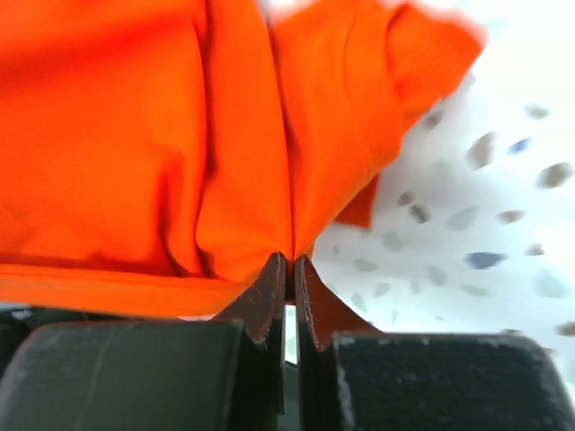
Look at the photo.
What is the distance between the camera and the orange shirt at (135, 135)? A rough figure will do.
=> 0.22 meters
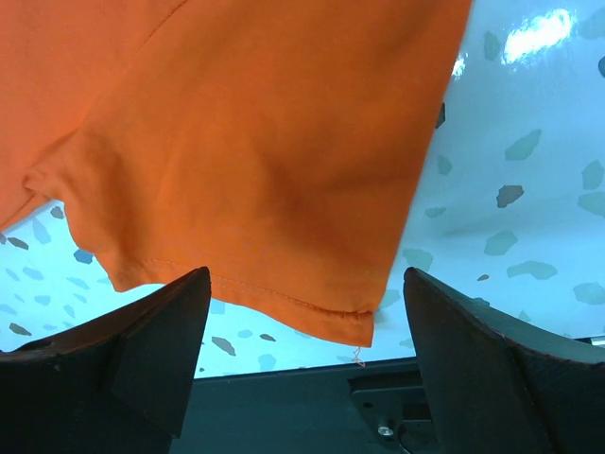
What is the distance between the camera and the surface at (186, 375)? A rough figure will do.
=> 0.12 meters
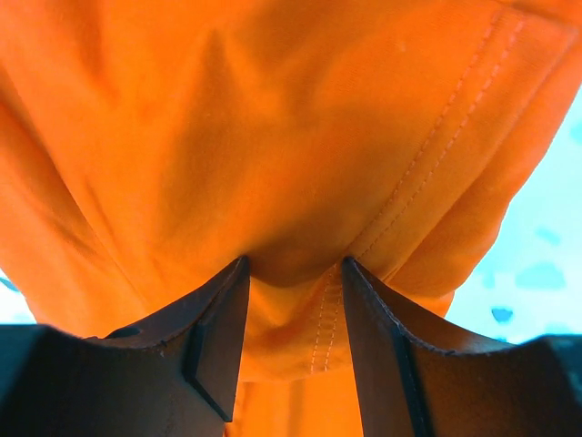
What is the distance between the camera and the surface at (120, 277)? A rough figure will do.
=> 0.16 meters
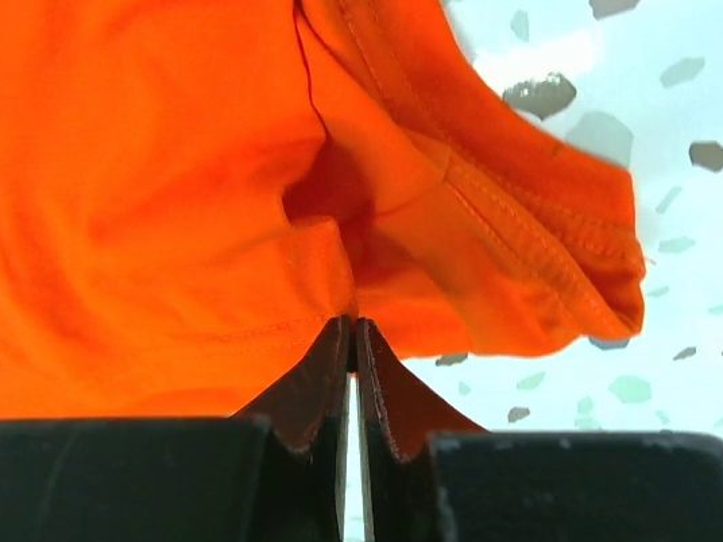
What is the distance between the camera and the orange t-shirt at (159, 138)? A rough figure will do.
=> 0.16 meters
